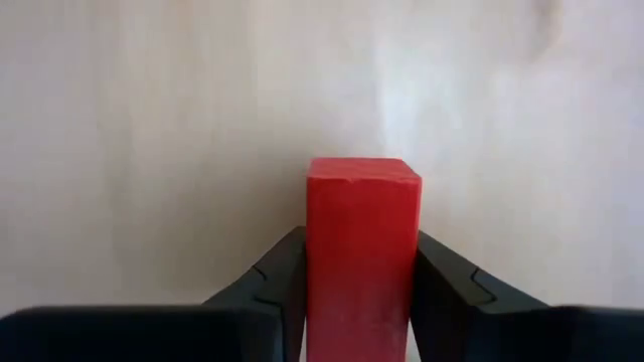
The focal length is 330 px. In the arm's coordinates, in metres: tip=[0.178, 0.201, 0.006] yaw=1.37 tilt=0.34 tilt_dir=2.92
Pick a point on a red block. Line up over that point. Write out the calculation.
Red block: at (363, 190)
Going straight down, the gripper lands at: (355, 238)
Gap right in the picture: about -0.002 m
Gap up in the picture: about 0.018 m
Picture right, in the arm's axes = (cos(yaw), sin(yaw)) = (cos(1.37), sin(1.37)) = (0.199, 0.980)
Picture up, in the arm's axes = (-sin(yaw), cos(yaw)) = (-0.980, 0.199)
Move = gap right * picture right + gap up * picture up = -0.002 * (0.199, 0.980) + 0.018 * (-0.980, 0.199) = (-0.018, 0.002) m
New position = tip + move = (0.178, 0.201) + (-0.018, 0.002) = (0.160, 0.203) m
Distance to move = sqrt((-0.018)^2 + 0.002^2) = 0.018 m
Lined up already (within 0.02 m)? 0.018 < 0.02, so yes
